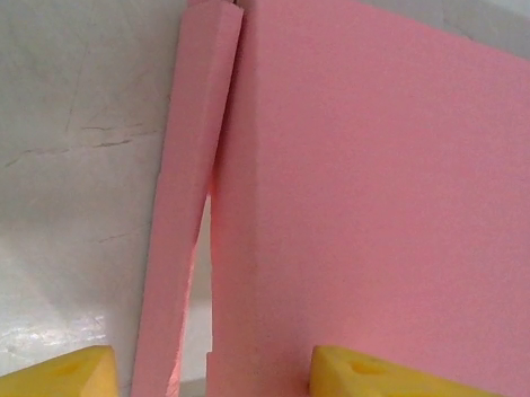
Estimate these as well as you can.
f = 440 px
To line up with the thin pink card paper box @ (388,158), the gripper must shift right.
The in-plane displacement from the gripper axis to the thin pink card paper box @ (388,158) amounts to 4.4 centimetres to the right and 3.3 centimetres up.
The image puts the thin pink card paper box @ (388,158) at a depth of 11.2 centimetres.
